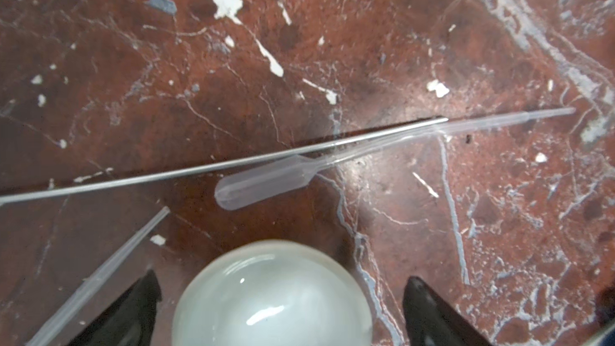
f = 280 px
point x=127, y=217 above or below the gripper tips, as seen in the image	above
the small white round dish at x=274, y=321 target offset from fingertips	left by 1 millimetre, down by 14 millimetres and forward by 1 millimetre
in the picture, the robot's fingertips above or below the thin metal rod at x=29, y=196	below
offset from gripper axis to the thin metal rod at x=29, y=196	left by 86 millimetres and up by 26 millimetres
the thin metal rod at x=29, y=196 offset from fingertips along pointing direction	18 millimetres
